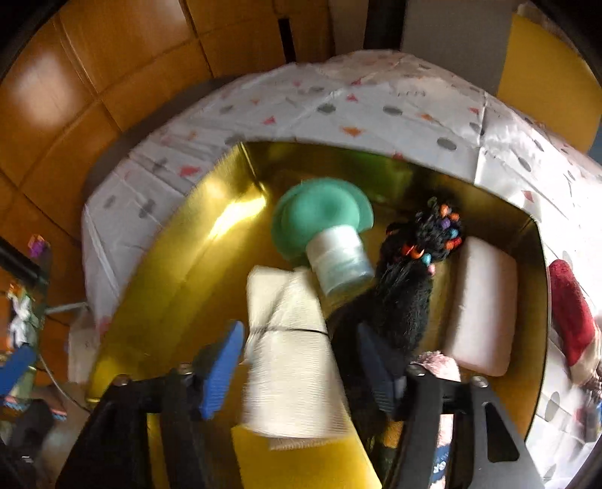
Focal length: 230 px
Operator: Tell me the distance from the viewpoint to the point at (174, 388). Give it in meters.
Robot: 0.061 meters
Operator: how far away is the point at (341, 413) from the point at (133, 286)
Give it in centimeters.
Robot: 15.6 centimeters
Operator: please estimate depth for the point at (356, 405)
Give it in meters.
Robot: 0.102 meters
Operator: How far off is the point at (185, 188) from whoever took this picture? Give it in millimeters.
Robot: 249 millimeters
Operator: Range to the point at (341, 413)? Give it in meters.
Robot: 0.087 meters
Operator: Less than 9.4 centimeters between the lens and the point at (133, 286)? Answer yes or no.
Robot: no
